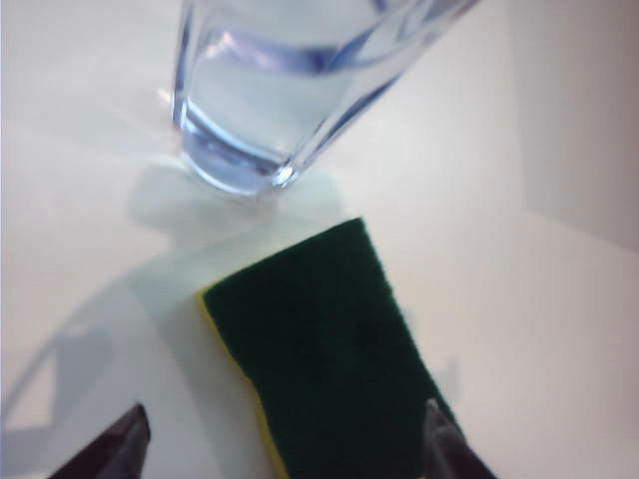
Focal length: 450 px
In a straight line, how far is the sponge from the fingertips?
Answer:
Roughly 0.075 meters.
